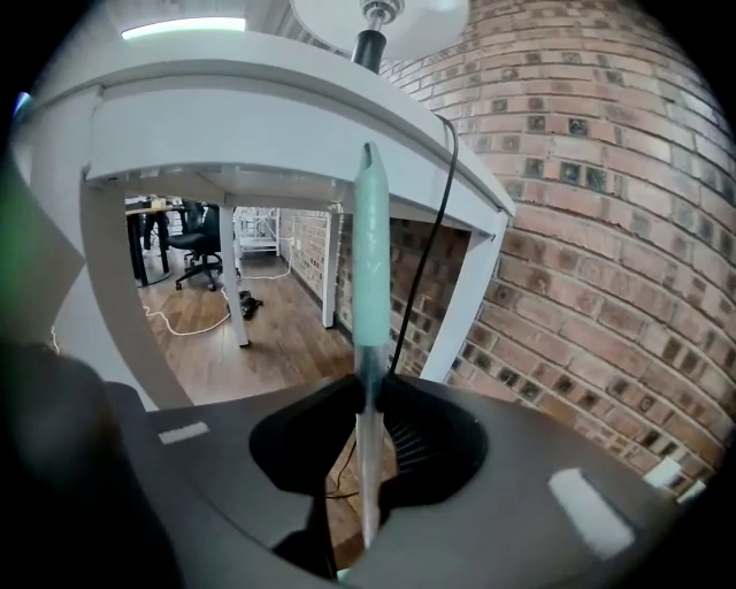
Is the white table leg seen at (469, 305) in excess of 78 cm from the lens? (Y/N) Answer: N
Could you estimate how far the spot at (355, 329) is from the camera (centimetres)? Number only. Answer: 10.0
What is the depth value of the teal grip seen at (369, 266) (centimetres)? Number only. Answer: 9.3
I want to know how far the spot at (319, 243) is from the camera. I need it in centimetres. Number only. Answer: 118.3
